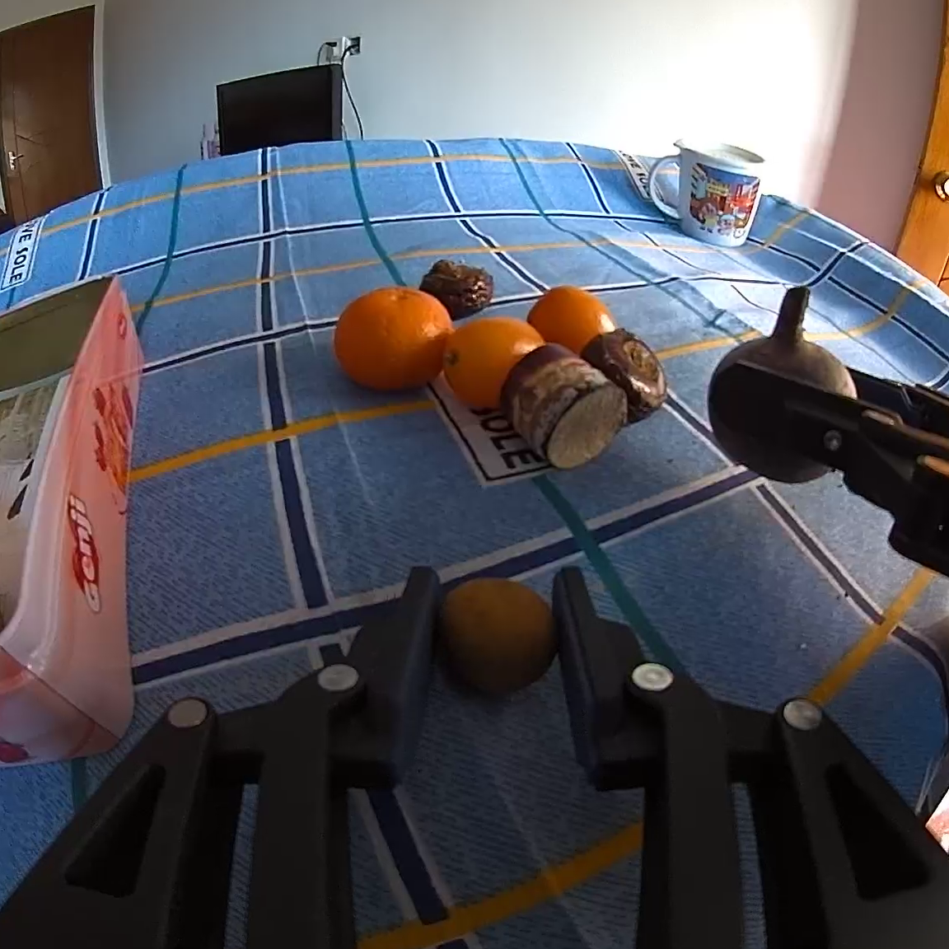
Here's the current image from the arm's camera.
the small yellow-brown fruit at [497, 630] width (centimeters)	2.4
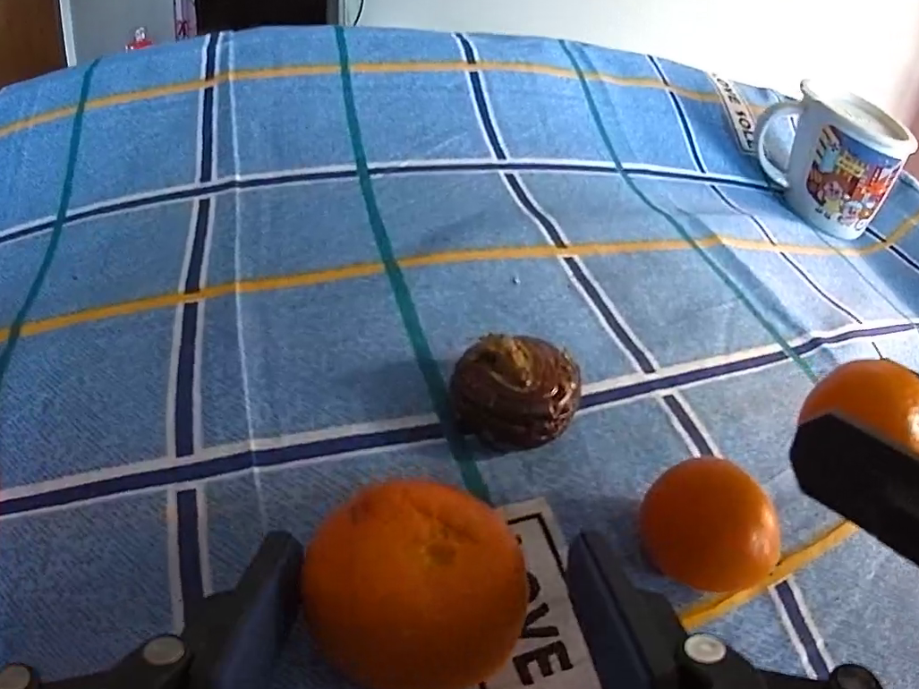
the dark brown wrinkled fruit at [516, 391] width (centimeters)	3.7
